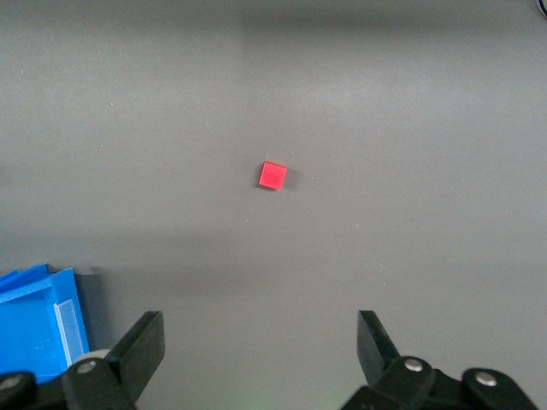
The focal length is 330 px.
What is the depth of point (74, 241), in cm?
57.8
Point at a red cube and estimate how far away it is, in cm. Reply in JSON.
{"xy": [272, 178], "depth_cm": 54.1}
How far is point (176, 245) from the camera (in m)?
0.579
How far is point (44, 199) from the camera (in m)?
0.565
